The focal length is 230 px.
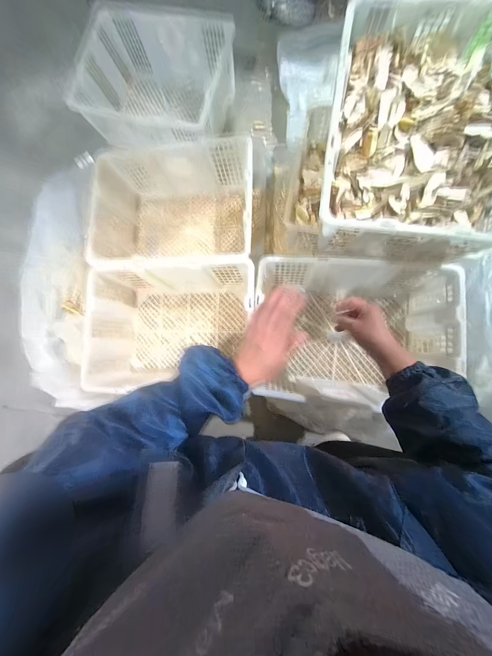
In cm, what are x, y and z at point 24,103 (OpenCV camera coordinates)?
(-92.8, -94.4, 95.6)

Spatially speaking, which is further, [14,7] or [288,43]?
[14,7]

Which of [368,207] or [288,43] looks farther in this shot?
[288,43]

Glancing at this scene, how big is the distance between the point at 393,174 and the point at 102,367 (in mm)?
904

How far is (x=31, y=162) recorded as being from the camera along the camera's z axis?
101.6cm

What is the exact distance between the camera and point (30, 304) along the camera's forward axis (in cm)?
76.6

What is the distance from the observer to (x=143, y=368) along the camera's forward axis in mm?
749

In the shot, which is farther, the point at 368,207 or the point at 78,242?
the point at 78,242

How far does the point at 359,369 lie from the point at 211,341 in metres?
0.445

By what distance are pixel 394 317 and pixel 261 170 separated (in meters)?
0.628

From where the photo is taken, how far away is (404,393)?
1.147 ft

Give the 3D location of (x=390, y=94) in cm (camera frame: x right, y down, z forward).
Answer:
(28.2, -45.6, 44.6)

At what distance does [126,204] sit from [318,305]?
2.350 feet

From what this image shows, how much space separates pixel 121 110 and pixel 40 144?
0.453 m

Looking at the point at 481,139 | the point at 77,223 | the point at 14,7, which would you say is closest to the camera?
the point at 481,139

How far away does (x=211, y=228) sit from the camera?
30.26 inches

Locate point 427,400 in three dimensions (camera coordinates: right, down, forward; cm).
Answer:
(25.6, 10.3, 32.2)

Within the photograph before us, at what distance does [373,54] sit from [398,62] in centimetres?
5.4

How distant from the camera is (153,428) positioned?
31.3cm

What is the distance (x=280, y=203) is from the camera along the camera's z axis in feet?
2.425

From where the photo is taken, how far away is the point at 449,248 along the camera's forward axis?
0.447m

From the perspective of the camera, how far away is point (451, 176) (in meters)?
0.429

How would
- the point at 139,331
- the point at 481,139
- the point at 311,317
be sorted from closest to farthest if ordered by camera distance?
the point at 481,139 < the point at 311,317 < the point at 139,331
